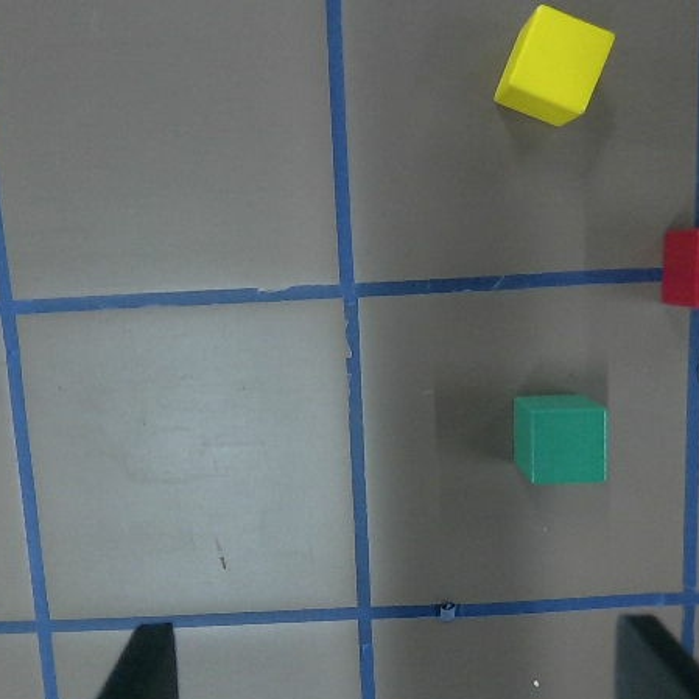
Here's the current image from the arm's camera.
Q: Do we move right or left to line up with the green cube located at (559, 428)?
A. right B. left
A: A. right
